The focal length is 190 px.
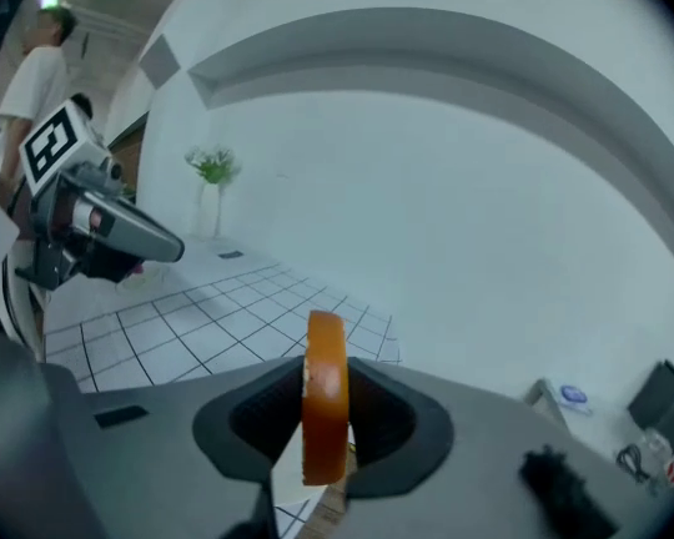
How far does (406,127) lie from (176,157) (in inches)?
35.93

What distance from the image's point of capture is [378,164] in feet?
1.391

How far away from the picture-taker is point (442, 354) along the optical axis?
0.470m

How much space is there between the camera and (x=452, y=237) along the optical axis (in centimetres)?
40.1

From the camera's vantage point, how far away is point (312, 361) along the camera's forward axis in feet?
0.305

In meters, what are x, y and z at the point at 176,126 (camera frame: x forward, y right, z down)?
(0.516, -0.679, -0.607)

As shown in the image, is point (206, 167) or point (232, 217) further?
point (232, 217)

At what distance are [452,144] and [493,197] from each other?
0.507ft

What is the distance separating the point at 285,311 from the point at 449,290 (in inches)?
15.48

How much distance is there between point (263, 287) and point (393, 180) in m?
0.414

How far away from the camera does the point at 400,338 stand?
50.9cm

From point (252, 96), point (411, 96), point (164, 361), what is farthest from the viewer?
point (252, 96)

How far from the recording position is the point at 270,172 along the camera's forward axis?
54.7 centimetres

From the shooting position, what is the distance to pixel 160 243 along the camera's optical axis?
4.81 inches

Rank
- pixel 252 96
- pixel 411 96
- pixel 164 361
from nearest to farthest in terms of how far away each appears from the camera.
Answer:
1. pixel 164 361
2. pixel 411 96
3. pixel 252 96

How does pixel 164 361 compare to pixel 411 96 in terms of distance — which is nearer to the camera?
pixel 164 361

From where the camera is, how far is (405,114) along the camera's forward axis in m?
0.365

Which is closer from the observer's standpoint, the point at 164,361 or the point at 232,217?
the point at 164,361

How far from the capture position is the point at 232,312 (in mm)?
325

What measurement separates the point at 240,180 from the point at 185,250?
1.050ft

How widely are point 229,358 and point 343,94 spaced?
2.163ft

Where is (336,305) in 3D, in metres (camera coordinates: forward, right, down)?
(0.473, -0.001, 0.090)

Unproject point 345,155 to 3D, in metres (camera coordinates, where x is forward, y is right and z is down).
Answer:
(0.448, 0.024, -0.302)
